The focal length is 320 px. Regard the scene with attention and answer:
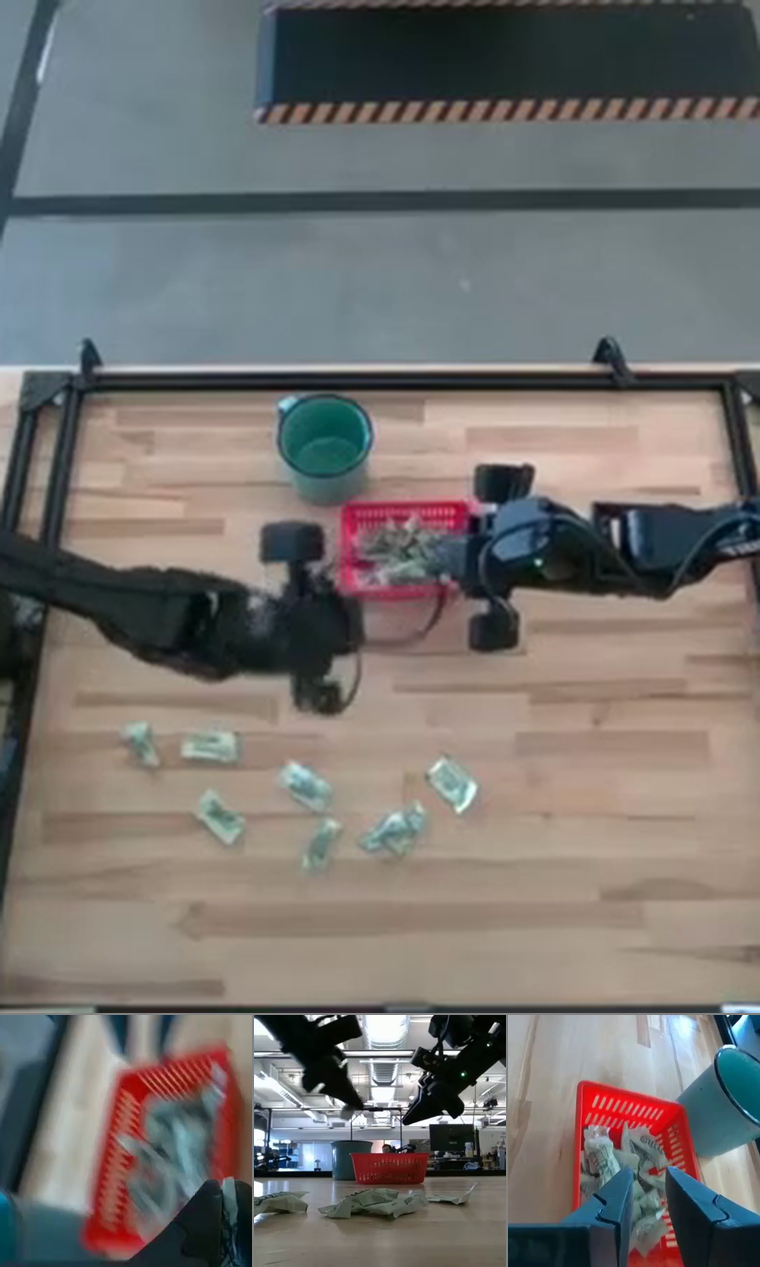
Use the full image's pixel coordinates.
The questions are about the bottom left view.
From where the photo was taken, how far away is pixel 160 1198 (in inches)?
10.05

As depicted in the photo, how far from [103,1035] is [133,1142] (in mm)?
234

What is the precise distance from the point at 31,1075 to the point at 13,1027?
78.8 cm

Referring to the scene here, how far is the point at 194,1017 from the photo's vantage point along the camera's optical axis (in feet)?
1.10

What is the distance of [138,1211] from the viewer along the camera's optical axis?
26.0 centimetres

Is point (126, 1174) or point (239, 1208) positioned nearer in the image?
point (239, 1208)

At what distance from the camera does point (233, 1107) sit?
21.5 centimetres

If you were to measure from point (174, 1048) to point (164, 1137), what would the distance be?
127mm

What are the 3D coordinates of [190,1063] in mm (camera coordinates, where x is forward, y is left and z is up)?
(247, -51, 61)

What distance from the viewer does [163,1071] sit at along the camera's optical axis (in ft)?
0.87

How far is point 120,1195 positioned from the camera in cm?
27.2

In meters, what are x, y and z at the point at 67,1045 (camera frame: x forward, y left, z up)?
(0.490, 0.081, 0.139)

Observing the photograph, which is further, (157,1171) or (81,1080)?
(81,1080)

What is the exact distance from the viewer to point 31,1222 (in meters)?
0.25

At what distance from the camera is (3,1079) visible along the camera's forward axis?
2732 millimetres

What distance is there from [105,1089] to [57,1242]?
0.632 feet

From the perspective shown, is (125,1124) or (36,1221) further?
(125,1124)

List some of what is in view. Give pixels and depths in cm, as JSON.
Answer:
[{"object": "basket", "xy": [165, 1146], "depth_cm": 25.9}]
